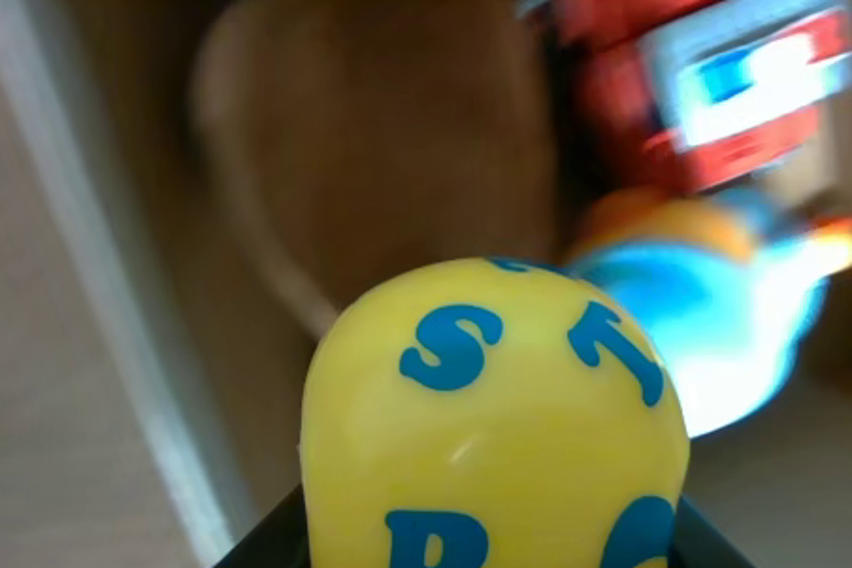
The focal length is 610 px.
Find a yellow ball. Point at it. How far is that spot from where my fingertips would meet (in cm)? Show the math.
Where the fingertips would meet: pixel (470, 490), depth: about 9.5 cm
Yellow ball: pixel (494, 444), depth: about 6.2 cm
Forward = object depth - fingertip depth = 6.2 - 9.5 = -3.3 cm
Right of the fingertips: about 0.3 cm
Down from the fingertips: about -1.6 cm
Distance = sqrt(forward^2 + right^2 + down^2) = sqrt((-3.3)^2 + 0.3^2 + (-1.6)^2) = 3.7 cm
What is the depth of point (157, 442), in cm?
21.1
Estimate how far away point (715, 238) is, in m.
0.128
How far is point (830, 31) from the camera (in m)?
0.125
